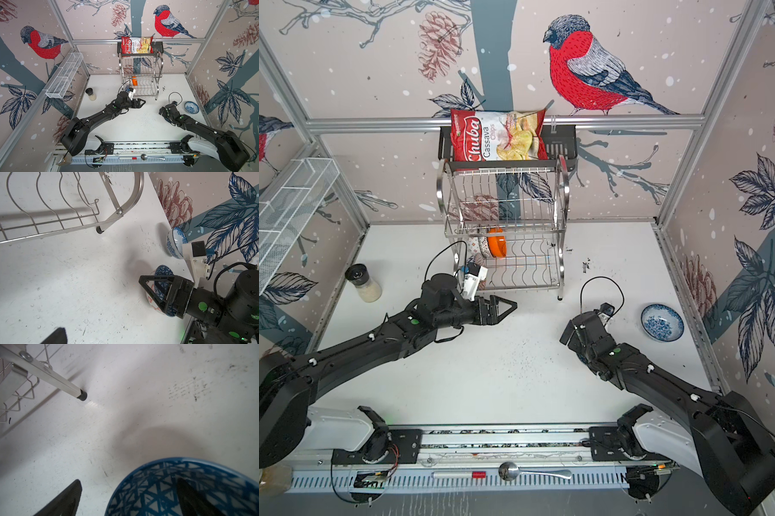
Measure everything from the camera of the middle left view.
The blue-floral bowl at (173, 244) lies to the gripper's right.
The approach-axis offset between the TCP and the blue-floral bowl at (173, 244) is 14 inches.
